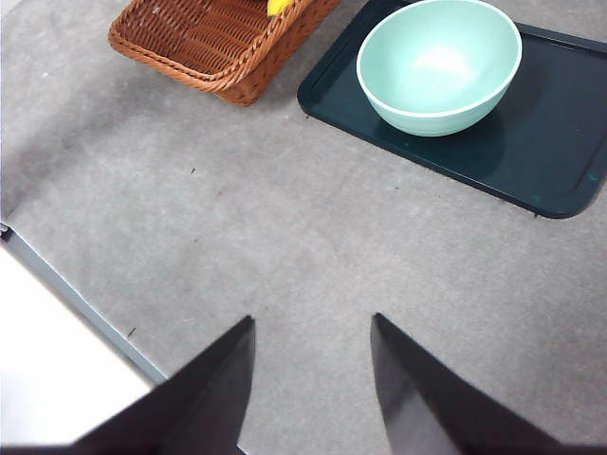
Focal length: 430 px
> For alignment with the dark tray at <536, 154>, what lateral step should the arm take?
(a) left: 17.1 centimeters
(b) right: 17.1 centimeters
b
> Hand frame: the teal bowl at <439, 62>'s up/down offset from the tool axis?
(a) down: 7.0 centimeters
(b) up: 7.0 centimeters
b
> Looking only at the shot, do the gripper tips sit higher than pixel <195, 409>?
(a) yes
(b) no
a
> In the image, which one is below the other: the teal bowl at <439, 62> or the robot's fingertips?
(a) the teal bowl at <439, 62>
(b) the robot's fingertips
b
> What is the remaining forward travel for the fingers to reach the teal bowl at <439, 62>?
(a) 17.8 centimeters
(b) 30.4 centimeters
b
